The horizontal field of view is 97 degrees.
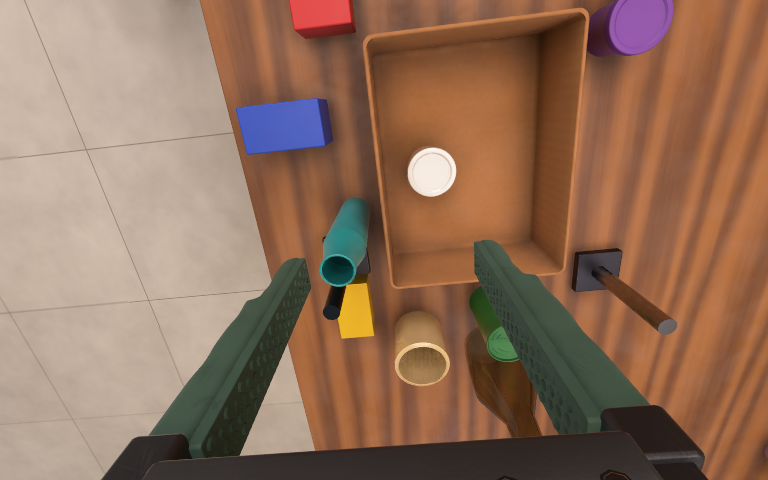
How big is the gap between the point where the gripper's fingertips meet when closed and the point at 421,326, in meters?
0.337

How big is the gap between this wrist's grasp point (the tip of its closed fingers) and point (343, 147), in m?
0.304

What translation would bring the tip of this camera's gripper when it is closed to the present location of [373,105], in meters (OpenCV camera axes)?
(-0.013, -0.141, 0.160)

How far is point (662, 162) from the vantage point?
0.440 meters

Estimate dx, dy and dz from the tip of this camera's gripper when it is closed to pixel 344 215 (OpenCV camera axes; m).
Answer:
(-0.047, -0.040, 0.214)

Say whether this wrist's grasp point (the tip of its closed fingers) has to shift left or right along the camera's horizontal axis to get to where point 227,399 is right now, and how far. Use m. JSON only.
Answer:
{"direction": "left", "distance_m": 0.042}

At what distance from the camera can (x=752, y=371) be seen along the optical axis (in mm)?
560

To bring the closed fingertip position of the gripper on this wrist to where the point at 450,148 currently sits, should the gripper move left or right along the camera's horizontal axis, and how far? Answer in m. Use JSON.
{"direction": "right", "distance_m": 0.081}

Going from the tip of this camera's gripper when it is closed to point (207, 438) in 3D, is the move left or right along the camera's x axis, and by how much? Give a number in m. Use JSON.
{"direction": "left", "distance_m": 0.043}

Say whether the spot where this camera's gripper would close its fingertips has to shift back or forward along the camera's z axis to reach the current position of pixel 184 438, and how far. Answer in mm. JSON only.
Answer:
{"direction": "back", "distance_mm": 94}

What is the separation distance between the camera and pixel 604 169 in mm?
444

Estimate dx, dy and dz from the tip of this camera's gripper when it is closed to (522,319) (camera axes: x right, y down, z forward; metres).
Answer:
(0.039, 0.012, -0.064)

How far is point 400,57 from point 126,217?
1312 millimetres

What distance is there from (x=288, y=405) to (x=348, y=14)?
1655mm

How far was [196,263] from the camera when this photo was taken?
4.373 ft

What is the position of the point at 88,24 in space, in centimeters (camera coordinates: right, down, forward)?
(-89.9, -65.6, 104.2)

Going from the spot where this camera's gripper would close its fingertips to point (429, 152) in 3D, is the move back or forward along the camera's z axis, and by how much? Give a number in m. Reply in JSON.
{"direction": "forward", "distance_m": 0.218}

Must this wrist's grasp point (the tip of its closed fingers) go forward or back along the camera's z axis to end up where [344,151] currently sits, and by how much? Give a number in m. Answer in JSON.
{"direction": "forward", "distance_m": 0.271}

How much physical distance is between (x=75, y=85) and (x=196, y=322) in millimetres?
930

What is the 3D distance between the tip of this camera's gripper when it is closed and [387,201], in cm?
29.4
